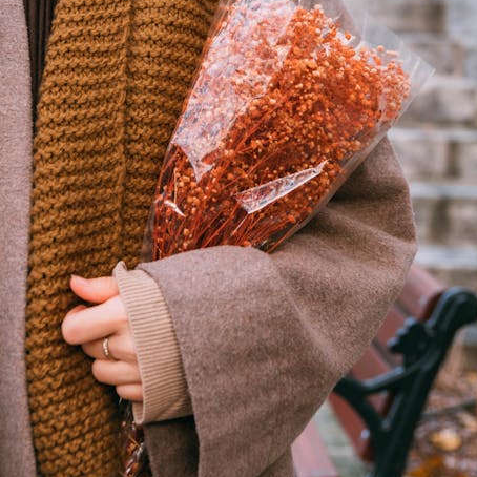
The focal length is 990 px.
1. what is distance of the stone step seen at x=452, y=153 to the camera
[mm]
3466 mm
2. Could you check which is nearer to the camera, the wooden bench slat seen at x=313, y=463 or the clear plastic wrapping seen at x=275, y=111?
The clear plastic wrapping
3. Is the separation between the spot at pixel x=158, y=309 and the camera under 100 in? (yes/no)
Yes
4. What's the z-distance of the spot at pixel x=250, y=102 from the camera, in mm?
1007 mm
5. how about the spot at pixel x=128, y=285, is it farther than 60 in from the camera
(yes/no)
No
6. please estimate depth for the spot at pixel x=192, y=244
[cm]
106.1 cm
